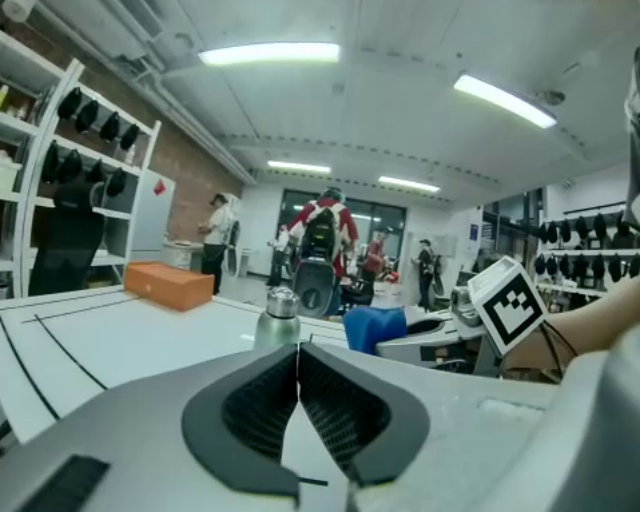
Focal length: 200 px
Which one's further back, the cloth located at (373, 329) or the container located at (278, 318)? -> The container, it's more distant.
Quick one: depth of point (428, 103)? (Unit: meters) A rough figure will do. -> Roughly 1.95 meters from the viewpoint.
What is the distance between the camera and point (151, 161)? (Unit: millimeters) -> 2078 millimeters or so.
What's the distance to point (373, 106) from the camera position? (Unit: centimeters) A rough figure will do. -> Roughly 222 centimeters from the viewpoint.
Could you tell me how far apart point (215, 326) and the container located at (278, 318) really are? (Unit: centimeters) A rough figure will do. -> Straight line: 22 centimeters.
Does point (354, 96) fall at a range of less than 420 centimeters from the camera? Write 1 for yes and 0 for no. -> 1
